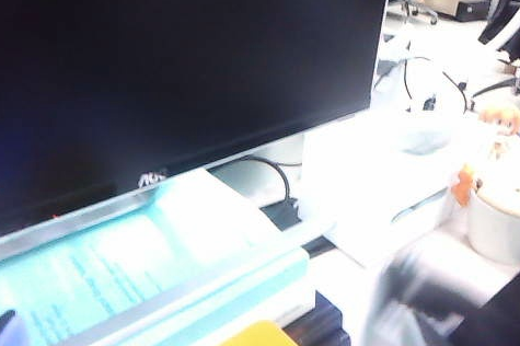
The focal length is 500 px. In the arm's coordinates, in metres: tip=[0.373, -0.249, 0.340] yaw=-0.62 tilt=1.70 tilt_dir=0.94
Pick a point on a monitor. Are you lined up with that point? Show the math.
Monitor: at (119, 19)
Where the gripper would land, going straight down: below the image
Offset right in the image: about -0.079 m
Offset up in the image: about 0.238 m
Image right, in the arm's axes = (cos(yaw), sin(yaw)) = (cos(-0.62), sin(-0.62)) = (0.814, -0.581)
Image up, in the arm's axes = (-sin(yaw), cos(yaw)) = (0.581, 0.814)
Move = offset right * image right + offset up * image up = -0.079 * (0.814, -0.581) + 0.238 * (0.581, 0.814) = (0.074, 0.240) m
Target = tip + move = (0.373, -0.249) + (0.074, 0.240) = (0.447, -0.009) m
Distance to move = sqrt(0.074^2 + 0.240^2) = 0.251 m
Lined up (within 0.02 m)? 0.251 >= 0.02, so no
